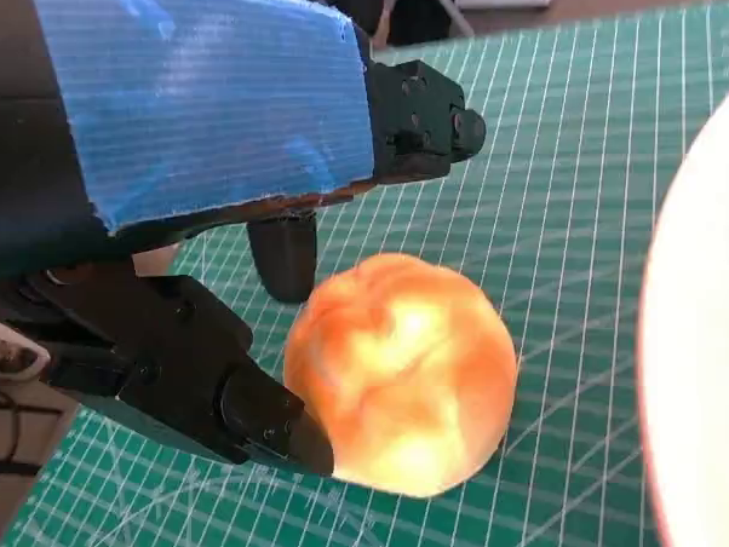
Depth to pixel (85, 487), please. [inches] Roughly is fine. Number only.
8
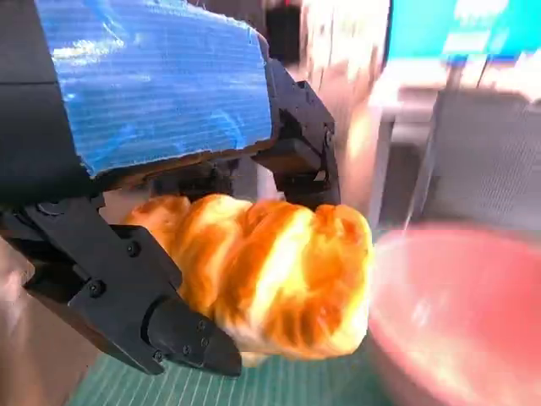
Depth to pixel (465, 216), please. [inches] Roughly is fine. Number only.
42
